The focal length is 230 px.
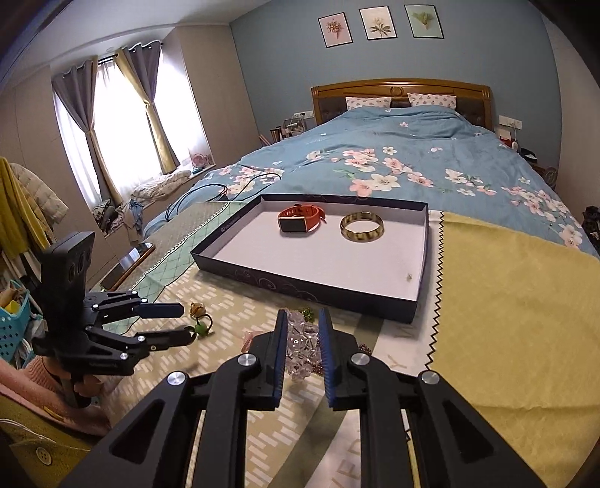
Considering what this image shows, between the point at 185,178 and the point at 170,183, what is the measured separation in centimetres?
20.1

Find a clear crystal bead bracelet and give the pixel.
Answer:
[300,347]

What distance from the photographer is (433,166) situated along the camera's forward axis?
717 mm

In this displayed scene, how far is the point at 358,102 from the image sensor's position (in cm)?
172.5

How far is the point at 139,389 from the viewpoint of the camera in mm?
177

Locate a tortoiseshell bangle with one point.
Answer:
(362, 227)

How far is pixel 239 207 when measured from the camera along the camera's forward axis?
47.9cm

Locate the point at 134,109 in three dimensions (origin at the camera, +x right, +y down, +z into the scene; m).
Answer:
(-1.834, -1.654, 1.620)

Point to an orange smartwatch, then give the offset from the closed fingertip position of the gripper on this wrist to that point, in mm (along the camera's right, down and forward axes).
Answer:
(300, 220), offset (-2, -94, 200)

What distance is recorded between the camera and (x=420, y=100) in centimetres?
141.0

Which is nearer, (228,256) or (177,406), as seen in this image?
(177,406)

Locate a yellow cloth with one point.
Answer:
(506, 300)

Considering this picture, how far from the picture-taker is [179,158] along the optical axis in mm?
2296

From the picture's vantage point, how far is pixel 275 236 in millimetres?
353

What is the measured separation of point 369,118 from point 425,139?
712 millimetres

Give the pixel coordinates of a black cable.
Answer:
[210,193]

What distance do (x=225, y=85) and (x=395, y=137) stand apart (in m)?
2.31

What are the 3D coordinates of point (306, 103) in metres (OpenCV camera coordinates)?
(0.064, -1.783, 2.183)

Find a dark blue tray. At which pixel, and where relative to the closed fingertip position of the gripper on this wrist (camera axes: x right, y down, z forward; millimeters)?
[300, 287], offset (-2, -9, 100)

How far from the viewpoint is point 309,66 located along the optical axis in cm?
184.1

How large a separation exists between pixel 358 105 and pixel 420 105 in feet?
1.92

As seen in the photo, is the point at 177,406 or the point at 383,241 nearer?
the point at 177,406

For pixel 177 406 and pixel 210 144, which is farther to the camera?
pixel 210 144
